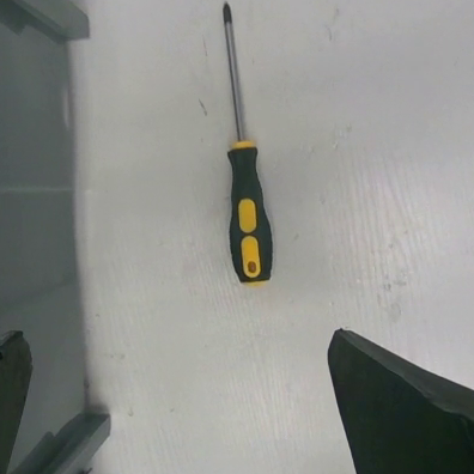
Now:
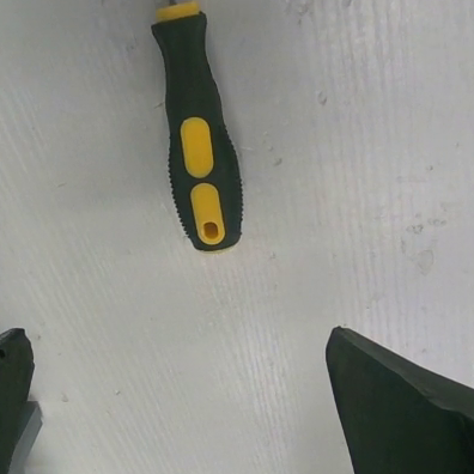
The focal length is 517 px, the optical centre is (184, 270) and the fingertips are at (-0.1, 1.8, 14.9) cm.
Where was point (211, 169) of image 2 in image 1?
[255, 228]
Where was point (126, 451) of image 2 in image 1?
[169, 470]
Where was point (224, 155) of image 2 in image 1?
[263, 221]
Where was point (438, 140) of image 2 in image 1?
[394, 227]
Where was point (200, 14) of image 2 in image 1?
[254, 148]
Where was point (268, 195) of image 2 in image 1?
[289, 259]
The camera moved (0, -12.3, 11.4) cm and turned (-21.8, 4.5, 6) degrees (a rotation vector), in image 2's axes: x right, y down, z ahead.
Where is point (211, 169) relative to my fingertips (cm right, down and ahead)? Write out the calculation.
In image 1: (255, 228)
Lens distortion: small
Without the rotation = (255, 228) rotated by (21.8, -4.5, -6) degrees = (203, 8)
Disparity in y = 8 - 169 = -161 px
Pixels from centre = 8 - 270 = -262 px
Depth = (focal length × move down - pixels from centre × move ahead) / disparity = (517 × (-12.3) - (-262) × 11.4) / (-161) = (-6359.1 - (-2986.8)) / (-161) = -3372.3 / (-161) = 20.9 cm
Right of the camera = (x - centre x) × depth / focal length = (211 - 184) × 20.9 / 517 = 1.1 cm
Down from the camera = (y - centre y) × depth / focal length = (169 - 270) × 20.9 / 517 = -4.1 cm
Offset = (right, down, depth) - fingertips = (1.1, -4.1, 20.9) - (-0.1, 1.8, 14.9) = (1.2, -5.9, 6.0) cm
Between the fingers? no
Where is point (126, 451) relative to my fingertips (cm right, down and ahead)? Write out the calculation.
In image 1: (169, 470)
Lens distortion: small
Without the rotation = (169, 470) rotated by (21.8, -4.5, -6) degrees = (140, 267)
Disparity in y = 267 - 451 = -184 px
Pixels from centre = 267 - 270 = -3 px
Depth = (focal length × move down - pixels from centre × move ahead) / disparity = (517 × (-12.3) - (-3) × 11.4) / (-184) = (-6359.1 - (-34.2)) / (-184) = -6324.9 / (-184) = 34.4 cm
Right of the camera = (x - centre x) × depth / focal length = (126 - 184) × 34.4 / 517 = -3.9 cm
Down from the camera = (y - centre y) × depth / focal length = (451 - 270) × 34.4 / 517 = 12.0 cm
Offset = (right, down, depth) - fingertips = (-3.9, 12.0, 34.4) - (-0.1, 1.8, 14.9) = (-3.8, 10.2, 19.5) cm
Between the fingers? no
